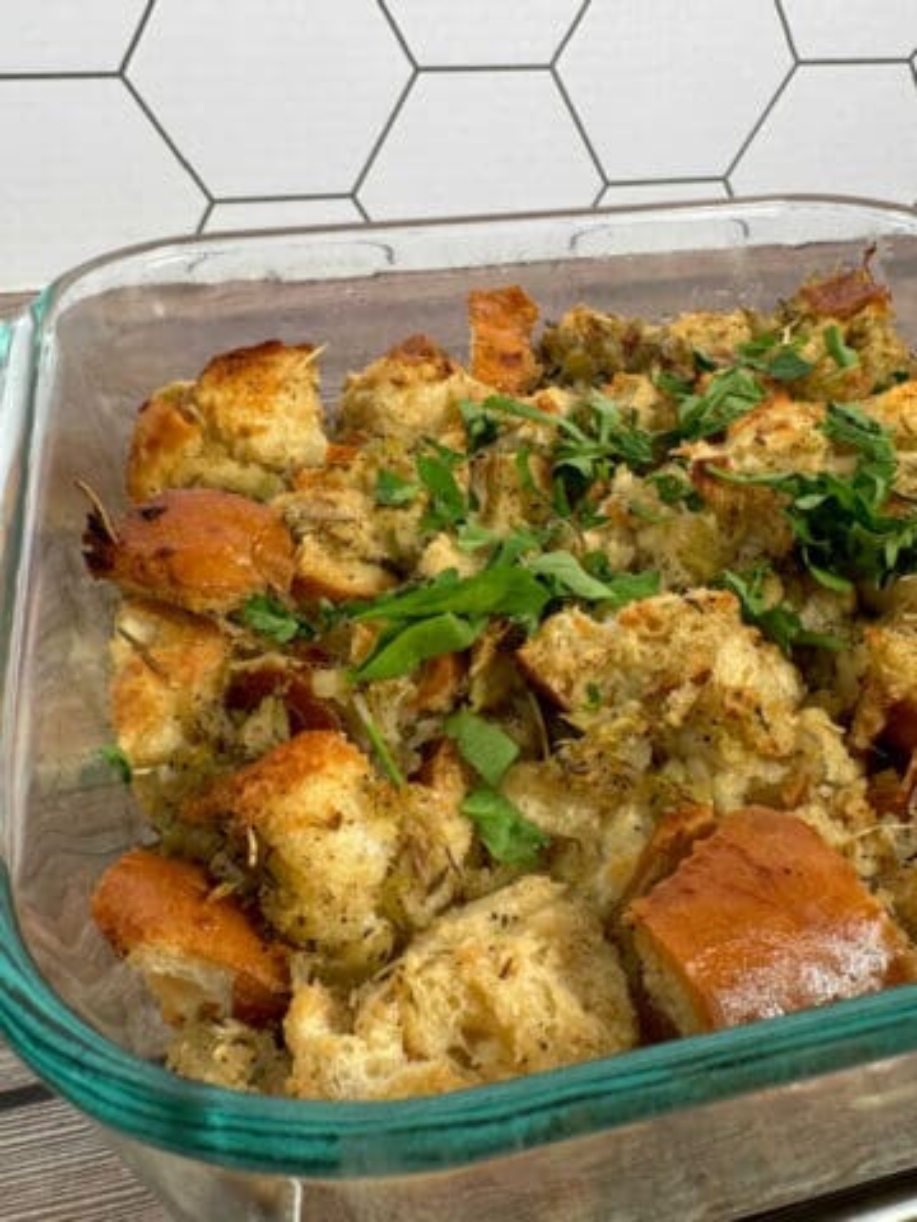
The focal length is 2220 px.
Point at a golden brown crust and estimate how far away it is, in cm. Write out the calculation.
Location: (194, 551)
Opposite edges: (85, 548), (291, 553)
Size in the image = sqrt((291 - 85)^2 + (553 - 548)^2) = 206 px
Real size ≈ 3.5 cm
Distance = focal length * real size / size in the image = 2220 * 3.5 / 206 = 37.7 cm
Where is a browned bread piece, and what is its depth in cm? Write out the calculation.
Location: (469, 1001)
Opposite edges: (294, 1060), (617, 955)
Size in the image = sqrt((617 - 294)^2 + (1060 - 955)^2) = 340 px
Real size ≈ 4.9 cm
Distance = focal length * real size / size in the image = 2220 * 4.9 / 340 = 32.0 cm
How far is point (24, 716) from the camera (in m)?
0.356
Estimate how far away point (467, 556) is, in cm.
37.8
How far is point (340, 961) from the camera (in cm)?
33.4
